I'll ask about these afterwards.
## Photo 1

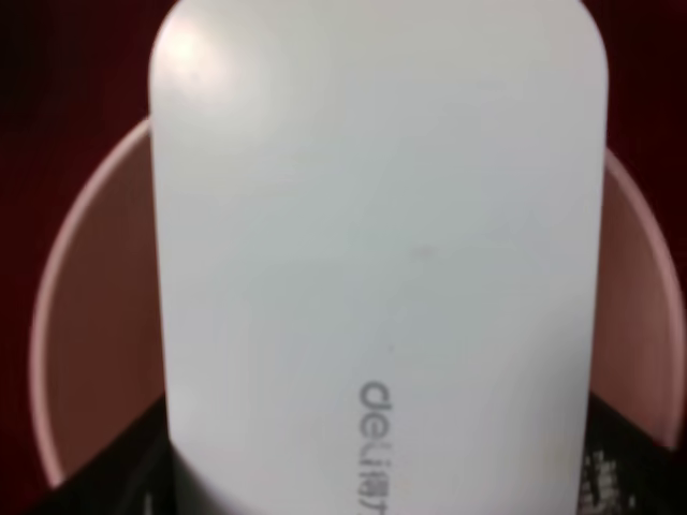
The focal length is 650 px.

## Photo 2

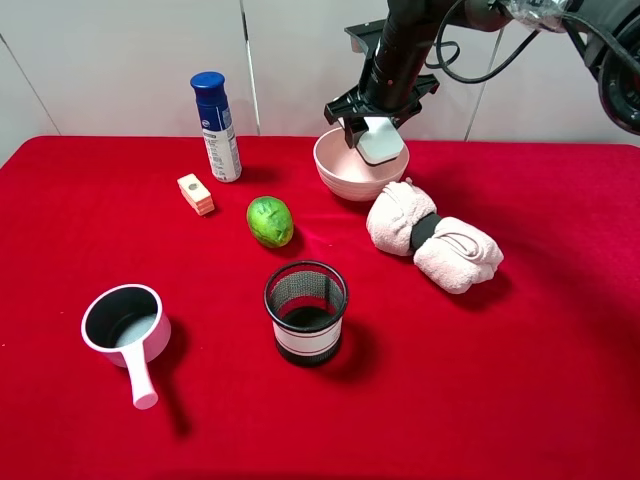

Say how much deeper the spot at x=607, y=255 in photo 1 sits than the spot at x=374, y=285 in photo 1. Approximately 76 mm.
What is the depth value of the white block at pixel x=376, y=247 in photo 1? About 85 mm.
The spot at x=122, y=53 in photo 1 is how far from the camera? 219 mm.
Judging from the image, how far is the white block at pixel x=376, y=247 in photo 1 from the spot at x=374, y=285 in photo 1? Somewhere around 5 mm.
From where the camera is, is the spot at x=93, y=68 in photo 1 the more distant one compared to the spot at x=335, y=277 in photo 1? Yes.
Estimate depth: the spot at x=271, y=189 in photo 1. About 84 mm.
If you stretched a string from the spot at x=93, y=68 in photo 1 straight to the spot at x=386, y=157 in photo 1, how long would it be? approx 171 mm
